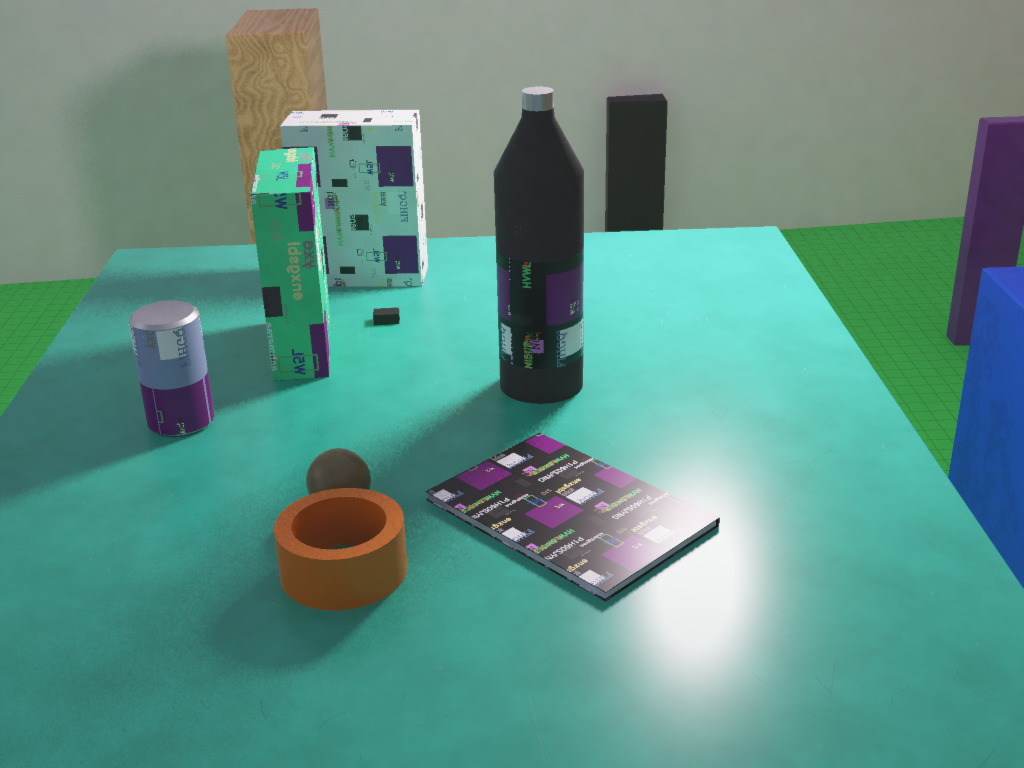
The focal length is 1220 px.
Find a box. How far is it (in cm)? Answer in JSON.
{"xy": [367, 193], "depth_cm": 148.8}
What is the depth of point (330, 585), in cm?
94.6
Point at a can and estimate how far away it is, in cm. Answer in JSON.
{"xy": [172, 368], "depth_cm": 117.2}
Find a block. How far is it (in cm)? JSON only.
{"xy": [386, 316], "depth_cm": 143.5}
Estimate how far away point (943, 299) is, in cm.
360.2
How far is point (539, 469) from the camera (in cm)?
112.1
